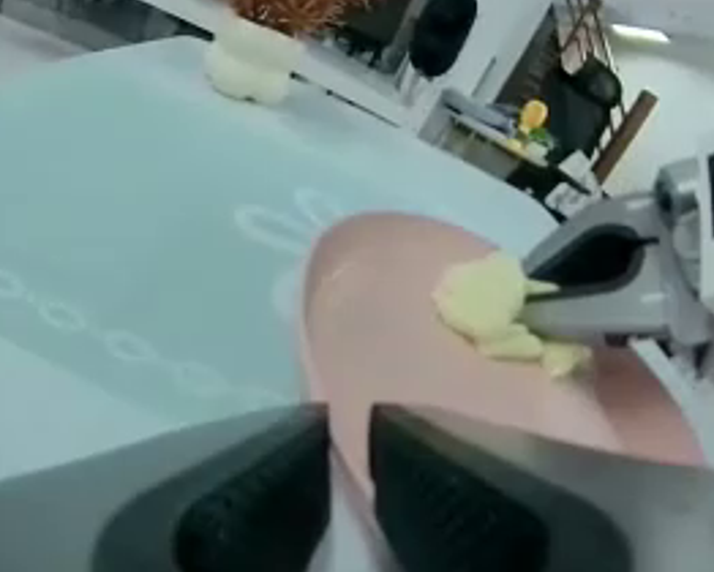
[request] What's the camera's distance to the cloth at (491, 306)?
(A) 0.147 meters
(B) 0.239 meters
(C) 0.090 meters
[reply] B
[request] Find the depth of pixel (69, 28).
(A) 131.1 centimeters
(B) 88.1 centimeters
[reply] A
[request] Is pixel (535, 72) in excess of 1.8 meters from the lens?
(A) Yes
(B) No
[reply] A
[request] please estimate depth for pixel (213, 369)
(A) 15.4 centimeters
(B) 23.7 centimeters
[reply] A
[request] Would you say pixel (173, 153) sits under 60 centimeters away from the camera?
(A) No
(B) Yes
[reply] B
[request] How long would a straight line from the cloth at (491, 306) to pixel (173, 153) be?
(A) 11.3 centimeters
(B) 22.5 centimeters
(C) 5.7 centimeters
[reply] B
